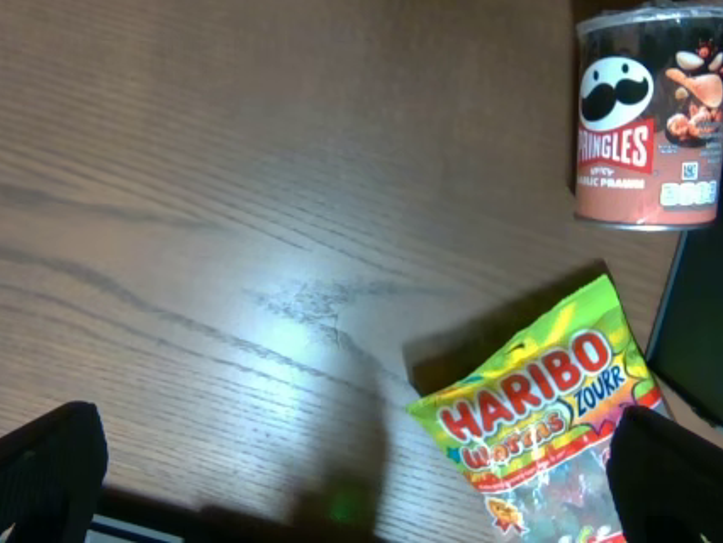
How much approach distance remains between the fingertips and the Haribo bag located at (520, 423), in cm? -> 17.3 centimetres
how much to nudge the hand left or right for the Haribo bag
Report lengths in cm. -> 10.0 centimetres to the right
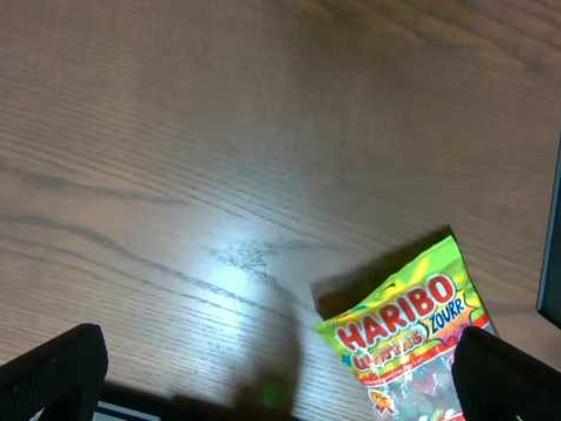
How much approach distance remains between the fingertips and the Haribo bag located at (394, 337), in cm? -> 17.4 centimetres
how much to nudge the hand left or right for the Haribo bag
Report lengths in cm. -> 10.2 centimetres to the right
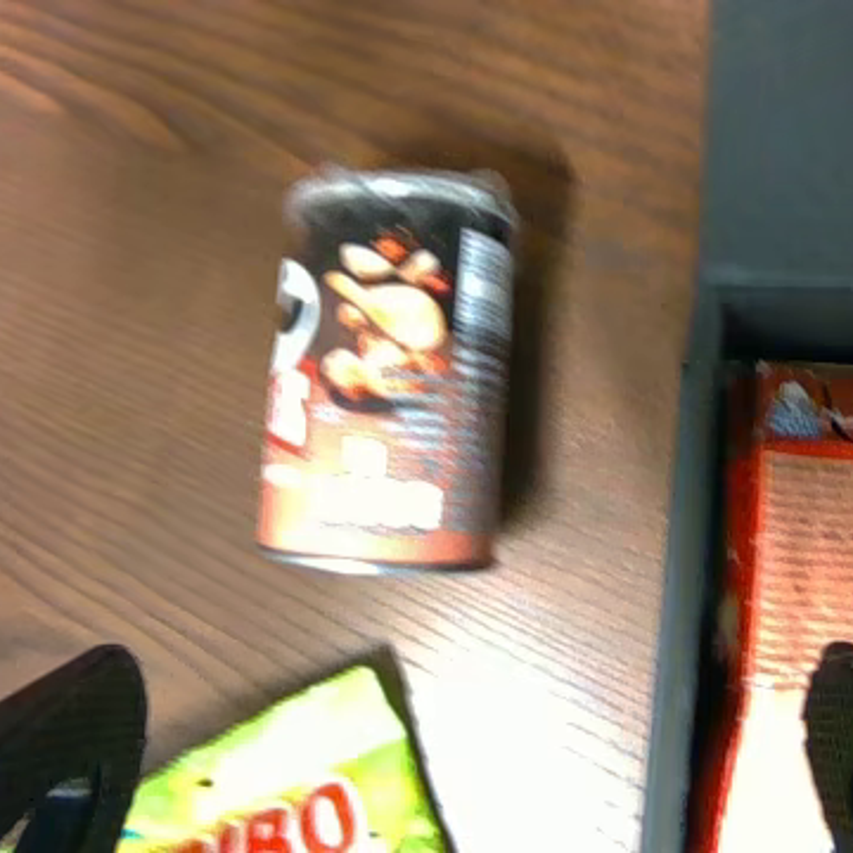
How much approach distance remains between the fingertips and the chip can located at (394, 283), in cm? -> 11.9 centimetres
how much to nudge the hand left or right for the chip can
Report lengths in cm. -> 1.8 centimetres to the left
